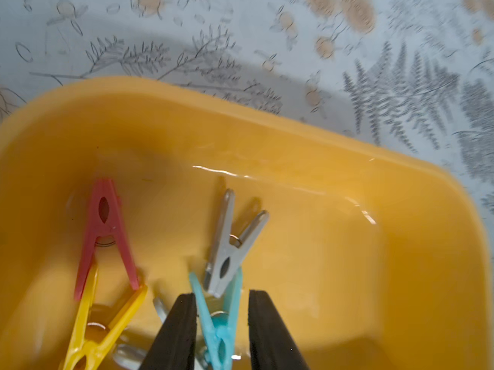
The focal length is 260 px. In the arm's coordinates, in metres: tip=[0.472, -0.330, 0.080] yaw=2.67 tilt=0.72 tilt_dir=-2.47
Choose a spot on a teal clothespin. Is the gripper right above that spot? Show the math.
Teal clothespin: at (220, 324)
Where the gripper would land: (185, 269)
Error right in the picture: about 0.020 m
Error up in the picture: about -0.028 m
Picture right, in the arm's axes = (cos(yaw), sin(yaw)) = (cos(2.67), sin(2.67)) = (-0.891, 0.454)
Picture up, in the arm's axes = (-sin(yaw), cos(yaw)) = (-0.454, -0.891)
Move = error right * picture right + error up * picture up = 0.020 * (-0.891, 0.454) + (-0.028) * (-0.454, -0.891) = (-0.005, 0.034) m
New position = tip + move = (0.472, -0.330) + (-0.005, 0.034) = (0.467, -0.296) m
Length of the move = sqrt((-0.005)^2 + 0.034^2) = 0.034 m
Lined up (within 0.02 m)? 0.034 >= 0.02, so no
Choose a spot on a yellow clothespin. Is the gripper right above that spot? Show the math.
Yellow clothespin: at (91, 351)
Where the gripper would land: (185, 269)
Error right in the picture: about -0.044 m
Error up in the picture: about -0.029 m
Picture right, in the arm's axes = (cos(yaw), sin(yaw)) = (cos(2.67), sin(2.67)) = (-0.891, 0.454)
Picture up, in the arm's axes = (-sin(yaw), cos(yaw)) = (-0.454, -0.891)
Move = error right * picture right + error up * picture up = -0.044 * (-0.891, 0.454) + (-0.029) * (-0.454, -0.891) = (0.052, 0.006) m
New position = tip + move = (0.472, -0.330) + (0.052, 0.006) = (0.524, -0.324) m
Length of the move = sqrt(0.052^2 + 0.006^2) = 0.052 m
Lined up (within 0.02 m)? 0.052 >= 0.02, so no
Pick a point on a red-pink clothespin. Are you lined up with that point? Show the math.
Red-pink clothespin: at (104, 223)
Where the gripper would land: (185, 269)
Error right in the picture: about -0.043 m
Error up in the picture: about 0.024 m
Picture right, in the arm's axes = (cos(yaw), sin(yaw)) = (cos(2.67), sin(2.67)) = (-0.891, 0.454)
Picture up, in the arm's axes = (-sin(yaw), cos(yaw)) = (-0.454, -0.891)
Move = error right * picture right + error up * picture up = -0.043 * (-0.891, 0.454) + 0.024 * (-0.454, -0.891) = (0.027, -0.041) m
New position = tip + move = (0.472, -0.330) + (0.027, -0.041) = (0.499, -0.371) m
Length of the move = sqrt(0.027^2 + (-0.041)^2) = 0.049 m
Lined up (within 0.02 m)? 0.049 >= 0.02, so no
